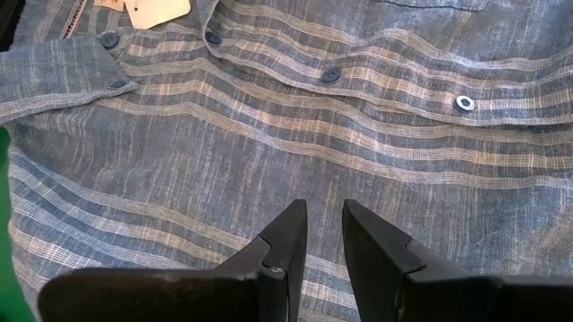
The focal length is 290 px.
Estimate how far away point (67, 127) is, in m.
0.201
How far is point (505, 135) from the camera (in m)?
0.189
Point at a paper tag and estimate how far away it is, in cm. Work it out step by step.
Position in the image: (149, 12)
Endpoints: (129, 14), (184, 14)
Apparent size = 184 − 129 = 55 px
Physical size ≈ 4.4 cm
Depth = focal length × physical size ÷ apparent size = 290 × 4.4 ÷ 55 = 23.2 cm
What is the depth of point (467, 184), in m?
0.187
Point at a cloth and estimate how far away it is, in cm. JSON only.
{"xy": [180, 131], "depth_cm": 20.2}
